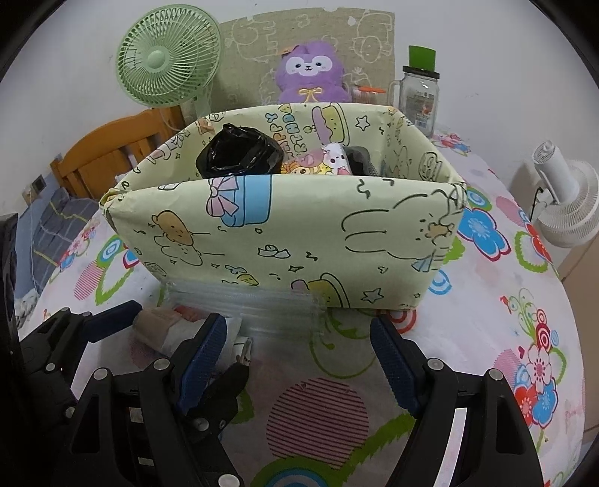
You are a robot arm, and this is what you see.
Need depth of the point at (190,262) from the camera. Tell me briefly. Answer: 12.5 cm or so.
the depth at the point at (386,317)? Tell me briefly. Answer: Estimated at 10.6 cm.
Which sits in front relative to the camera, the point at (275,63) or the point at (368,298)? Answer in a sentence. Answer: The point at (368,298) is closer.
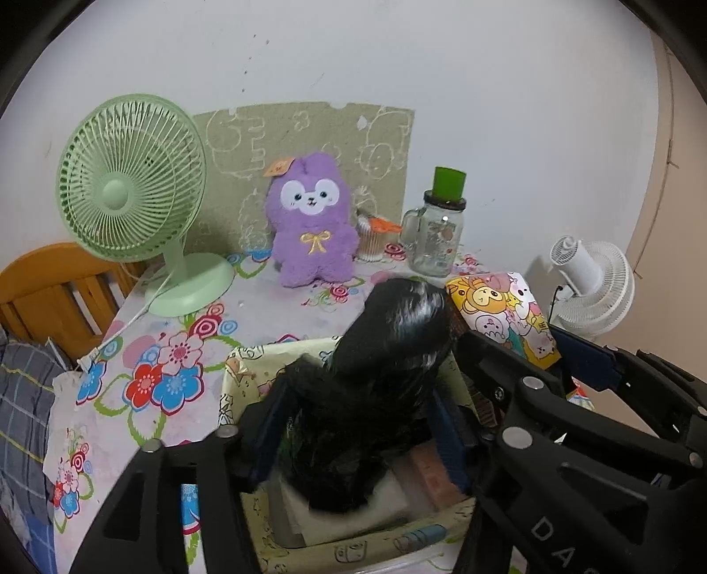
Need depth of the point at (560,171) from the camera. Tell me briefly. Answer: 50.0 cm or so.
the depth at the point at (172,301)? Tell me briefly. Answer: Estimated at 34.6 cm.
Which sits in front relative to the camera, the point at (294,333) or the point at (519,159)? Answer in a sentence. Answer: The point at (294,333) is closer.
